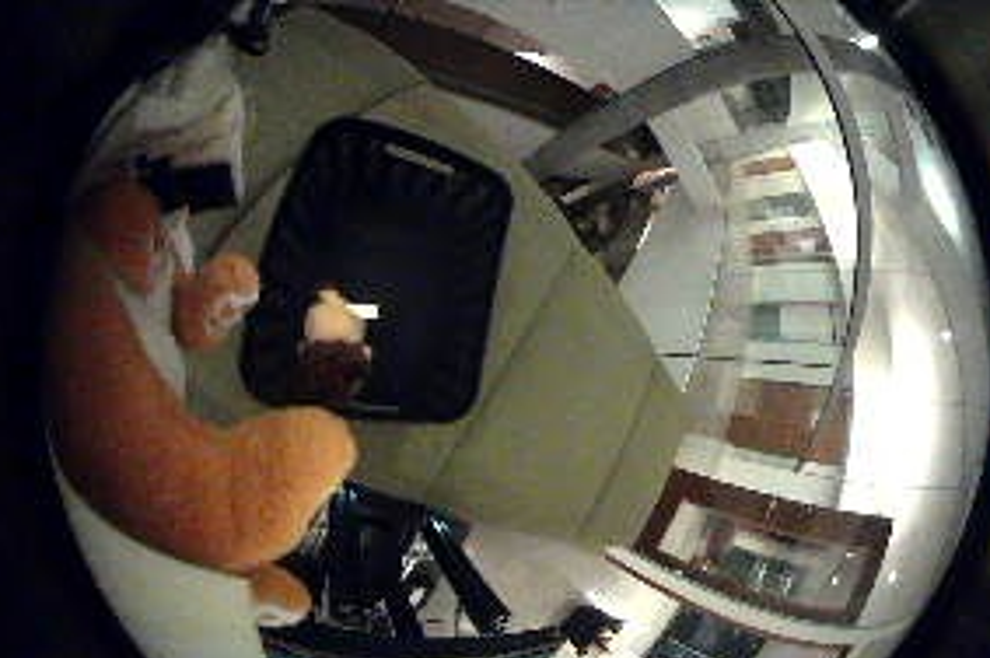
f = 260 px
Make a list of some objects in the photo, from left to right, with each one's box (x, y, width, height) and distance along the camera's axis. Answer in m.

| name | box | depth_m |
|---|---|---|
| black plastic basket | [241, 119, 270, 301] | 0.405 |
| small brown-haired doll | [294, 287, 77, 123] | 0.272 |

